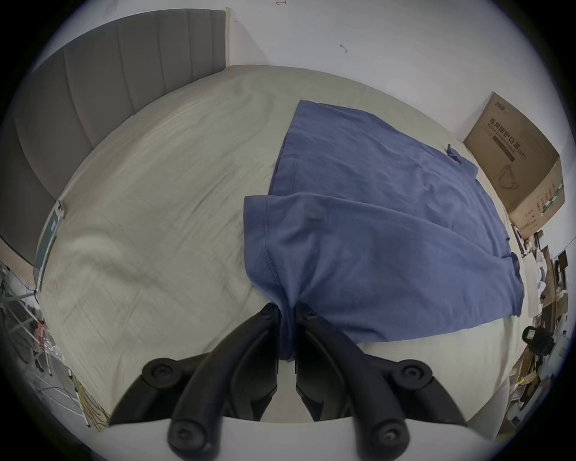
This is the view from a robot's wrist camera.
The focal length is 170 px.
Relative to the camera, the surface at (411, 117) sits at a depth of 41.8 centimeters.
The surface at (365, 245) is at a depth of 16.0 centimeters.
From the look of it, the surface at (296, 196) is 17.2 centimeters from the camera.
